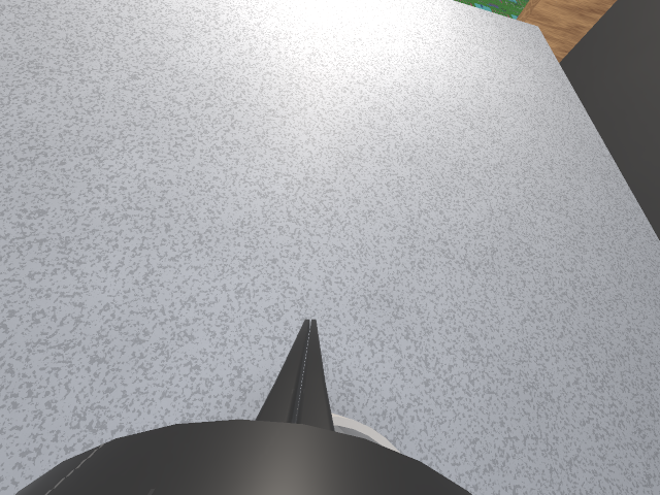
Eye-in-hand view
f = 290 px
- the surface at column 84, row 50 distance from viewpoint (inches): 11
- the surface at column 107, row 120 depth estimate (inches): 10
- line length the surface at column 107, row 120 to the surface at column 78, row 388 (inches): 8
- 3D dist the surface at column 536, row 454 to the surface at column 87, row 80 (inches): 18
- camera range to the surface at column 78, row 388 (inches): 6
